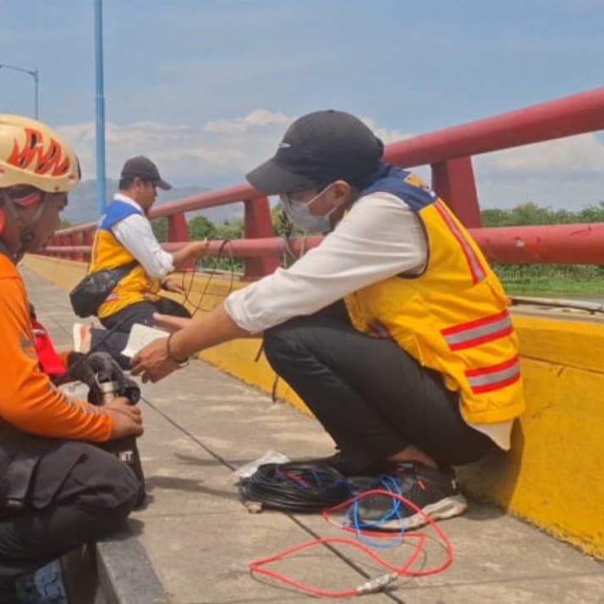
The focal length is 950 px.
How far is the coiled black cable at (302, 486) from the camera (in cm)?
331.1
